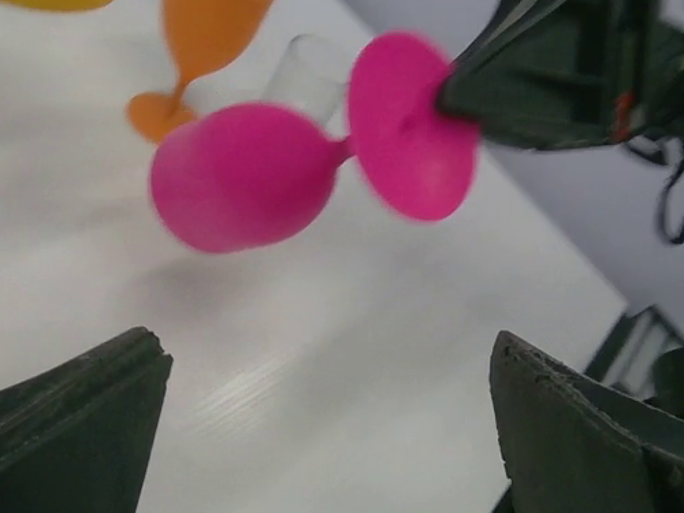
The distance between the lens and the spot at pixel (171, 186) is 0.312 metres.
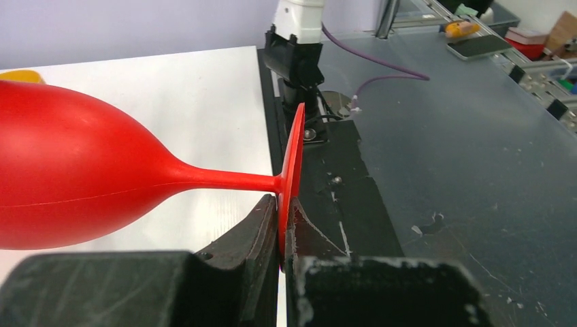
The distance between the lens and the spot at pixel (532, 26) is 2.237 metres.
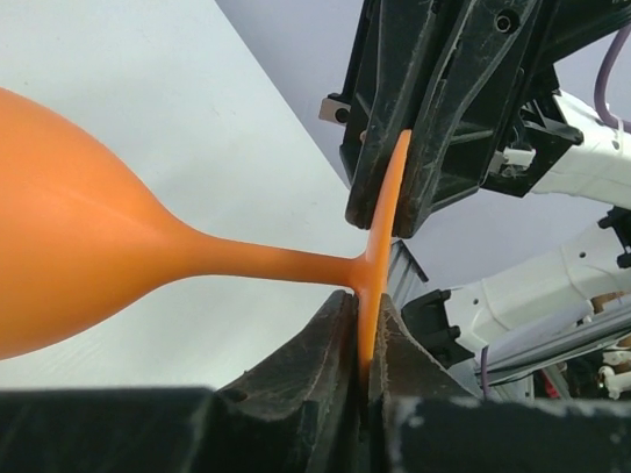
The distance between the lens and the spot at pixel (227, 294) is 0.524 metres.
